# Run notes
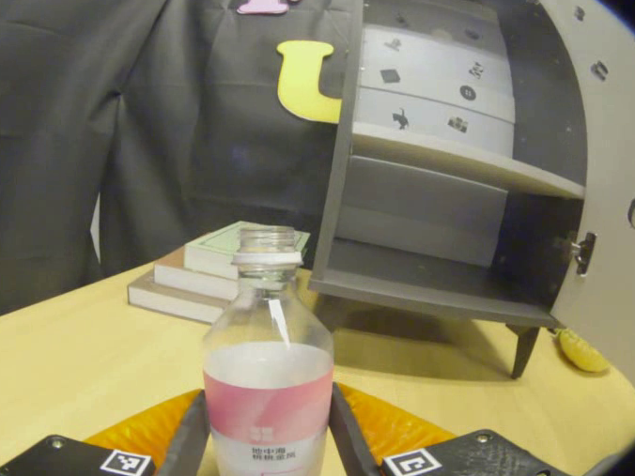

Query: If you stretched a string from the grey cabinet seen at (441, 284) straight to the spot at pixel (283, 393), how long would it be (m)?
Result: 0.370 m
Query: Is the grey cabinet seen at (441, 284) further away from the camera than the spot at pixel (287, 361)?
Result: yep
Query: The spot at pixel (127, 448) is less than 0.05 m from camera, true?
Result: nope
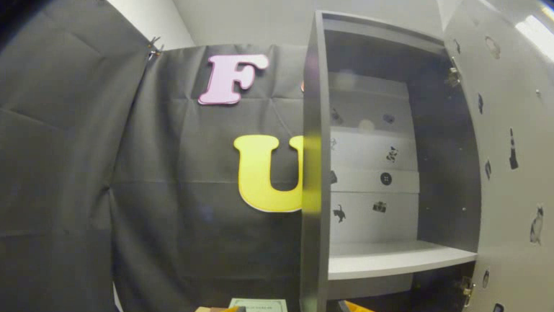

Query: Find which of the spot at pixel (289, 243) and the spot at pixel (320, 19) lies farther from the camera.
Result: the spot at pixel (289, 243)
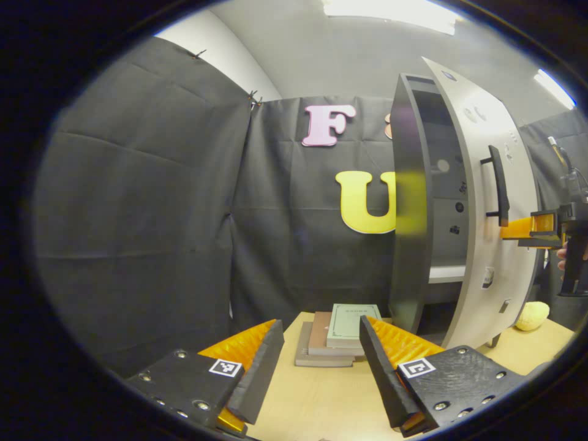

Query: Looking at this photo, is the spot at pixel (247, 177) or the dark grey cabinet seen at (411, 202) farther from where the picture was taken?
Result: the spot at pixel (247, 177)
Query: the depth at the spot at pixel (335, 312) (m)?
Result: 0.641 m
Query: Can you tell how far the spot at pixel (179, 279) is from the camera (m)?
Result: 0.655 m
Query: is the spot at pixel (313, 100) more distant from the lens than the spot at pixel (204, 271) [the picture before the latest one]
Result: nope
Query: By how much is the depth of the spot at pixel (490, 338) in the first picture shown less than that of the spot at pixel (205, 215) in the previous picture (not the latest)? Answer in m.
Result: 0.286 m
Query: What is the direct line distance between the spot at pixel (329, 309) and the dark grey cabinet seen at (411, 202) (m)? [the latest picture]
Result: 0.698 m
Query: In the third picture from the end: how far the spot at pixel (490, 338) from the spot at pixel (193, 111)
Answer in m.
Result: 1.049 m
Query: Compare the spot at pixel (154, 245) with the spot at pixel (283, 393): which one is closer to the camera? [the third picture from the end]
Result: the spot at pixel (283, 393)
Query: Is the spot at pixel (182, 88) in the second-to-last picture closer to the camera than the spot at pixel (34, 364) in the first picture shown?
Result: nope
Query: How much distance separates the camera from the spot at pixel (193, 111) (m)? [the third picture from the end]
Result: 0.804 m
